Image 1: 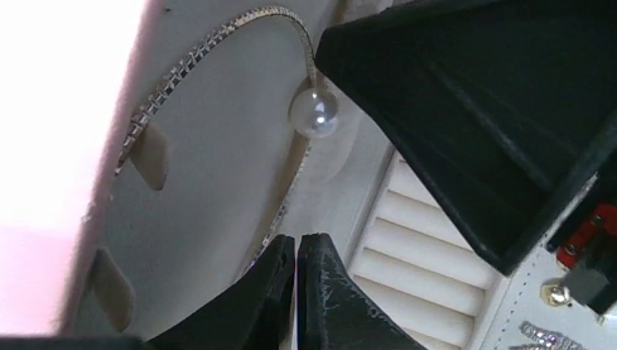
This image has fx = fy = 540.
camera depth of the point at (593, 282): 10.3 cm
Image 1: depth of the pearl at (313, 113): 16.7 cm
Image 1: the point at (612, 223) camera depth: 10.2 cm
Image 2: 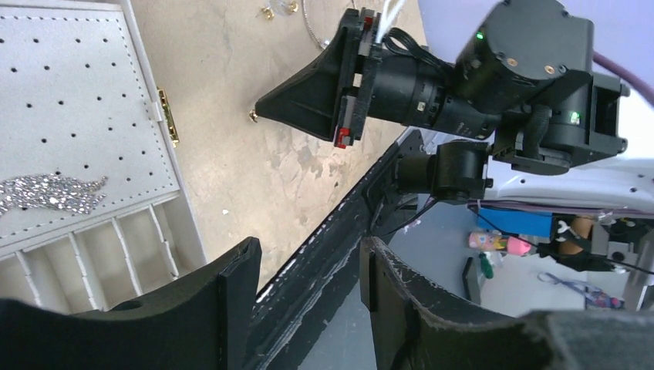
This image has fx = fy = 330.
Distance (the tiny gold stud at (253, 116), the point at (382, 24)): 16.1 cm
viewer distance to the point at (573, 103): 24.7 cm
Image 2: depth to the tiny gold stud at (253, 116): 33.8 cm
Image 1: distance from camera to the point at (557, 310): 29.9 cm
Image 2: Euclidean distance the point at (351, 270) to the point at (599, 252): 67.8 cm
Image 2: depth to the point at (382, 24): 23.5 cm
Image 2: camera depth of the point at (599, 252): 77.2 cm
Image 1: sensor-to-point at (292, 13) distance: 13.6 cm
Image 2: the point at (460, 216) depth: 78.6 cm
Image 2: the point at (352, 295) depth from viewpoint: 47.2 cm
